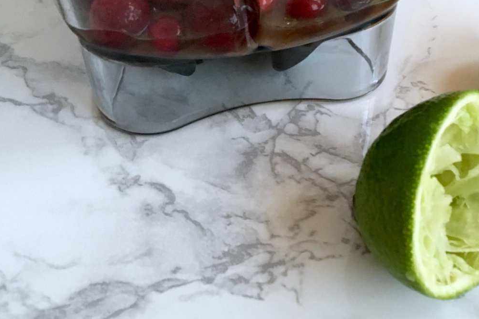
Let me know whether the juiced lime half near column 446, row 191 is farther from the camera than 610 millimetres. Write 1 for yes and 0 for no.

0

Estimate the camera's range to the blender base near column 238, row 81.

327 millimetres

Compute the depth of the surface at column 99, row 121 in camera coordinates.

327 millimetres

